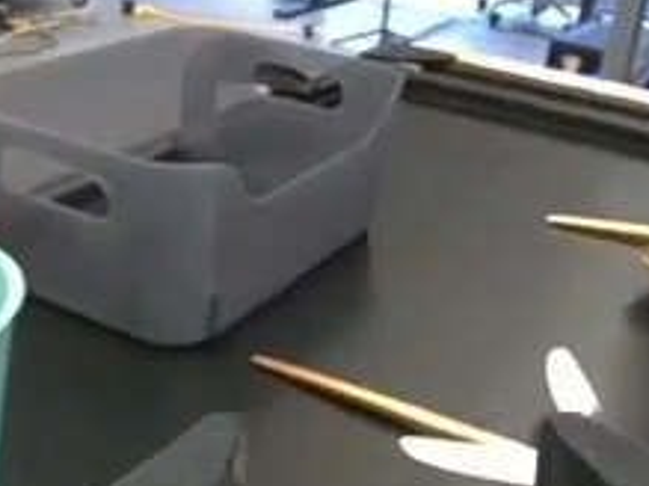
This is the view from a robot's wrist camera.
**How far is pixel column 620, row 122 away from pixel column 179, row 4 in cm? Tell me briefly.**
Somewhere around 373.6 cm.

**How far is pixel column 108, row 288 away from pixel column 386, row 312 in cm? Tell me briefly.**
Somewhere around 12.8 cm.

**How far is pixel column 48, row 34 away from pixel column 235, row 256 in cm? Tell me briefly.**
Somewhere around 368.2 cm.

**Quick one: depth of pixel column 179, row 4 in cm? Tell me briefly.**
421.6 cm, roughly.

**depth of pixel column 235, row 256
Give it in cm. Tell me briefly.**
It's about 37.8 cm away.

